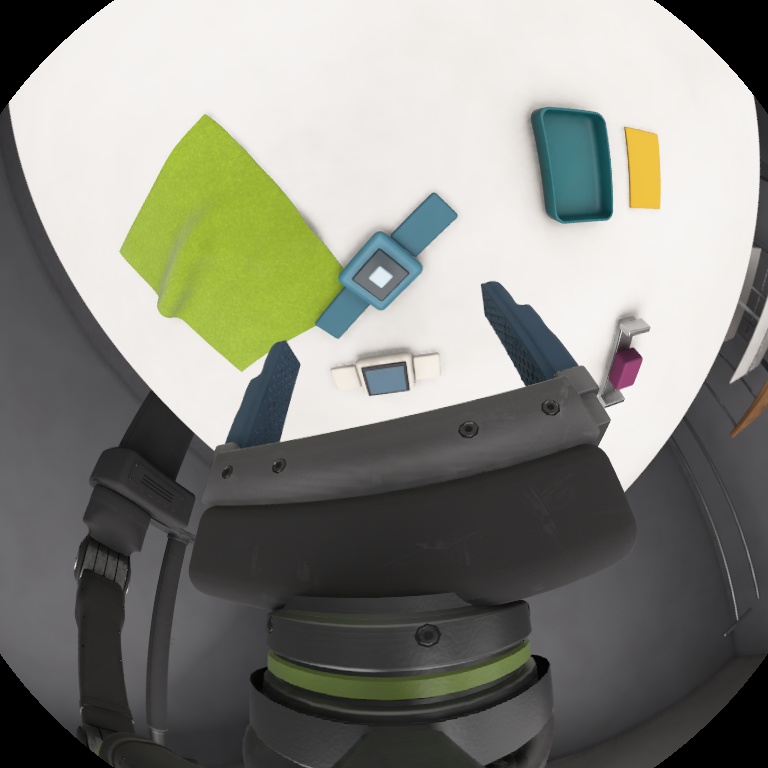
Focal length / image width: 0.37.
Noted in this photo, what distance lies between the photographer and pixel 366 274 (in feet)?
0.679

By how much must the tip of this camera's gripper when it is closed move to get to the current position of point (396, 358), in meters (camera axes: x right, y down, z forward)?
(0.013, 0.008, 0.122)

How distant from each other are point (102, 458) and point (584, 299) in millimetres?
870

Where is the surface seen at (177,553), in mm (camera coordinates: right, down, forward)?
(-496, 407, 465)

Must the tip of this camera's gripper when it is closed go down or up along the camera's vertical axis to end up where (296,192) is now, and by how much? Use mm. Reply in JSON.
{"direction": "up", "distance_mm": 112}

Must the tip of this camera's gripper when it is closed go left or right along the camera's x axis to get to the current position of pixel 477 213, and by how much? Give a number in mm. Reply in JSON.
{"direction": "right", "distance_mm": 74}

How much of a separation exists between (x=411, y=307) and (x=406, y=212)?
0.281 feet

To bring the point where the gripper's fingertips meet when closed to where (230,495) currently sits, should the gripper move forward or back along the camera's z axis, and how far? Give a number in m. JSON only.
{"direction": "back", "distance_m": 0.083}

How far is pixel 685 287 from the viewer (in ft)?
0.671

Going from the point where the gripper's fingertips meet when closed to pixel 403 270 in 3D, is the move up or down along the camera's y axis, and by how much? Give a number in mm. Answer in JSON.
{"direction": "up", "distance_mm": 55}

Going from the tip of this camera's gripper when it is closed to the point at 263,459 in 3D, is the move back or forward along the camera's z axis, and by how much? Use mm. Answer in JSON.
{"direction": "back", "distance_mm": 76}

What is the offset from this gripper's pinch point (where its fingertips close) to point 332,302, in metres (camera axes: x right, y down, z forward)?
(-0.044, -0.038, 0.084)

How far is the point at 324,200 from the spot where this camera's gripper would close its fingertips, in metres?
0.118

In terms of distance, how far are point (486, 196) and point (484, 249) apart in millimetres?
46

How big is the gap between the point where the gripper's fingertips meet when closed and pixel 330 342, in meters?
0.130

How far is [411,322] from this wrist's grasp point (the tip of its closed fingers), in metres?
0.112

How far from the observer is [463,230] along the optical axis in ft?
0.647

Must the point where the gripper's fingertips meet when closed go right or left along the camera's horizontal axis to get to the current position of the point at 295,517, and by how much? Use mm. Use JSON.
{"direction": "left", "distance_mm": 20}

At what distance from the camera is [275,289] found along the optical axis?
0.746 ft

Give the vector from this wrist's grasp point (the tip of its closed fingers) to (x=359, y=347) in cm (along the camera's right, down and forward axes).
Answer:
(-2.4, -0.4, 12.5)
